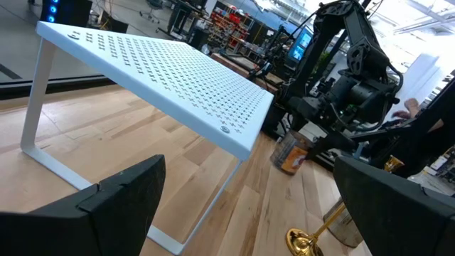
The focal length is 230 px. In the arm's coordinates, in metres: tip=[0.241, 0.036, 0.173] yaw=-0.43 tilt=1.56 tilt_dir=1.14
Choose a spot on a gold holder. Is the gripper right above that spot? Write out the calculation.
Gold holder: at (301, 241)
Where the gripper would land: below the image
Gap right in the image: about 0.195 m
Gap up in the image: about 0.175 m
Image right, in the arm's axes = (cos(yaw), sin(yaw)) = (cos(-0.43), sin(-0.43)) = (0.909, -0.417)
Image up, in the arm's axes = (-sin(yaw), cos(yaw)) = (0.417, 0.909)
Move = gap right * image right + gap up * image up = 0.195 * (0.909, -0.417) + 0.175 * (0.417, 0.909) = (0.250, 0.078) m
Target = tip + move = (0.241, 0.036) + (0.250, 0.078) = (0.491, 0.114) m
Distance to move = sqrt(0.250^2 + 0.078^2) = 0.262 m
Lined up (within 0.02 m)? 0.262 >= 0.02, so no
